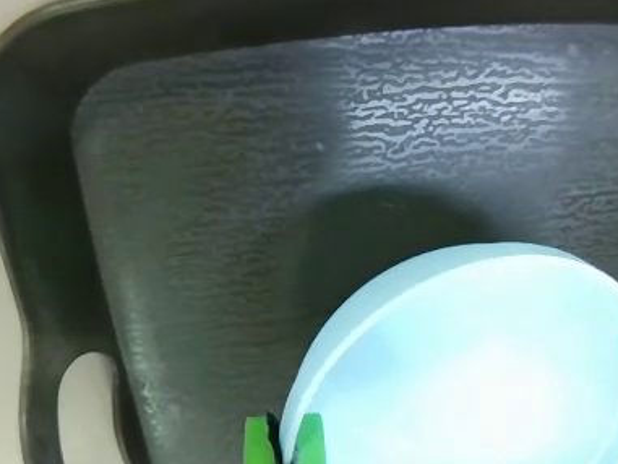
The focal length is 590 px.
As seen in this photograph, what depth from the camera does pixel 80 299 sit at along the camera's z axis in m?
0.16

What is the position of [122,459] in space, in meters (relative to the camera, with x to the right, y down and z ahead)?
(-0.064, 0.080, 0.188)

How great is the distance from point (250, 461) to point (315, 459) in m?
0.01

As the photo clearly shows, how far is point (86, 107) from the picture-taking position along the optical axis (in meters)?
0.14

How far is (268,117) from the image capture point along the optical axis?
0.514 feet

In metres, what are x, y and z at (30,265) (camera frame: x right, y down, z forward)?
(-0.080, 0.009, 0.156)

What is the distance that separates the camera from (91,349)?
17.0 cm

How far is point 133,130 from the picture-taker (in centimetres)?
14.9

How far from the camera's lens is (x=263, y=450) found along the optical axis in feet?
0.40

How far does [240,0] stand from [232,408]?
0.416 ft

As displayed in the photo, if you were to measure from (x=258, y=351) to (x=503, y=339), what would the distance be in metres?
0.08

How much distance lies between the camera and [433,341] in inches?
6.43

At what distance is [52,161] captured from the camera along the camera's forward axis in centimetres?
14.7

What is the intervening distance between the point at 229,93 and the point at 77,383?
4.05 inches

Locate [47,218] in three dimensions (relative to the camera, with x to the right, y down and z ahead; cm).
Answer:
(-7.2, -0.4, 15.2)

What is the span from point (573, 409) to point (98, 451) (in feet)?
0.53

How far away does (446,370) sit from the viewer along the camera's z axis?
16.8cm

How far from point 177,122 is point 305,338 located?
0.08 meters
